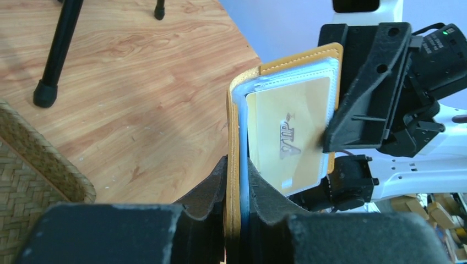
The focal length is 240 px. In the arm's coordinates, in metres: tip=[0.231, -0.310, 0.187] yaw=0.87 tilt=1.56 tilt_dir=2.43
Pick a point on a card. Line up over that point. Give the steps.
Card: pixel (286, 132)
Where the gripper would land: (235, 162)
Error right in the image ≈ 0.018 m
Error up in the image ≈ 0.017 m
Image right, in the arm's axes = (cos(yaw), sin(yaw)) = (cos(0.87), sin(0.87)) = (0.645, 0.764)
Image up, in the arm's axes = (-sin(yaw), cos(yaw)) = (-0.764, 0.645)
Move = error right × image right + error up × image up = 0.018 × (0.645, 0.764) + 0.017 × (-0.764, 0.645) = (-0.001, 0.025) m
Target = tip + move = (0.231, -0.310) + (-0.001, 0.025) = (0.230, -0.285) m
Distance to move = √((-0.001)² + 0.025²) = 0.025 m
Already lined up (within 0.02 m)? 0.025 ≥ 0.02, so no
